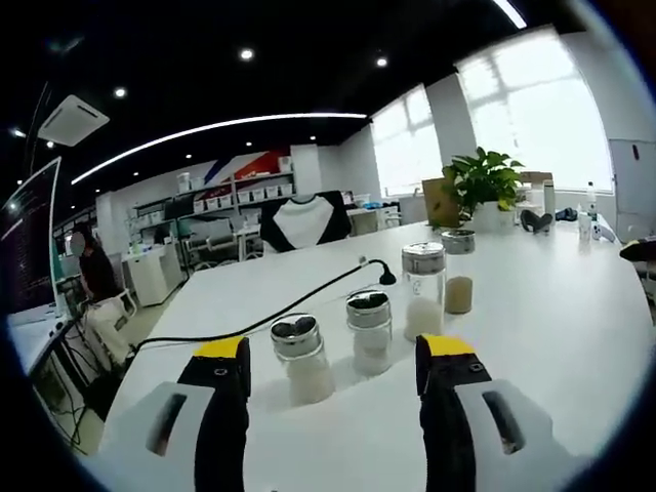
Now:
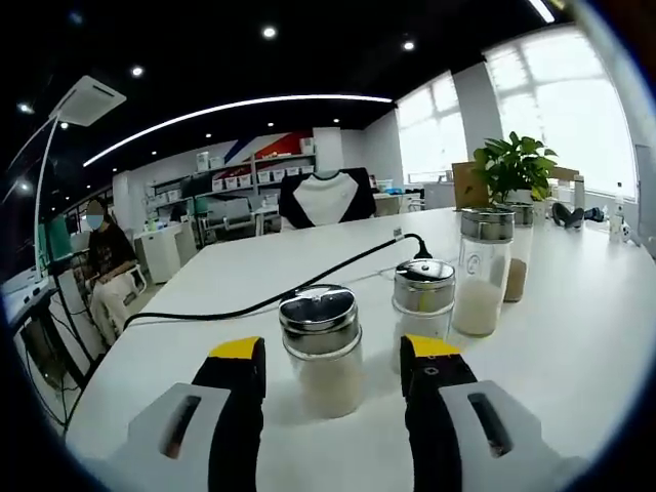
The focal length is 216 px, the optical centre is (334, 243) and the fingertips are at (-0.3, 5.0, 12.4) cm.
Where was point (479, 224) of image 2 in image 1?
[414, 262]
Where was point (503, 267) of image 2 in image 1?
[441, 288]
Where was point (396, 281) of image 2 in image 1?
[348, 308]
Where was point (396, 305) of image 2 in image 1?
[350, 325]
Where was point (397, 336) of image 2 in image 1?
[355, 345]
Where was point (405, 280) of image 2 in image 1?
[352, 308]
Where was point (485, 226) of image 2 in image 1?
[419, 263]
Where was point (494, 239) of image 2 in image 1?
[427, 272]
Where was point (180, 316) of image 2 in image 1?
[185, 339]
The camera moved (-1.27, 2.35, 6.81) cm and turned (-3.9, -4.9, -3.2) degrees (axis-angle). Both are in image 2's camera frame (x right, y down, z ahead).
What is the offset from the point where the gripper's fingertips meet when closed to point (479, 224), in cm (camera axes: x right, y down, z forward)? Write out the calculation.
Match in image 1: (414, 262)
Lens distortion: too large to triangulate
Estimated depth ≈ 14.9 cm
Right of the camera ≈ 11.9 cm
Down from the camera ≈ -1.5 cm
Offset = (right, down, depth) - fingertips = (11.9, -1.5, 14.9) - (-0.3, 5.0, 12.4) = (12.2, -6.5, 2.5) cm
Between the fingers? no
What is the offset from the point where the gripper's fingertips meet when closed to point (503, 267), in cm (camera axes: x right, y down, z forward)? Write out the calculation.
Match in image 1: (441, 288)
Lens distortion: too large to triangulate
Estimated depth ≈ 15.0 cm
Right of the camera ≈ 15.2 cm
Down from the camera ≈ 2.1 cm
Offset = (right, down, depth) - fingertips = (15.2, 2.1, 15.0) - (-0.3, 5.0, 12.4) = (15.5, -2.9, 2.6) cm
Between the fingers? no
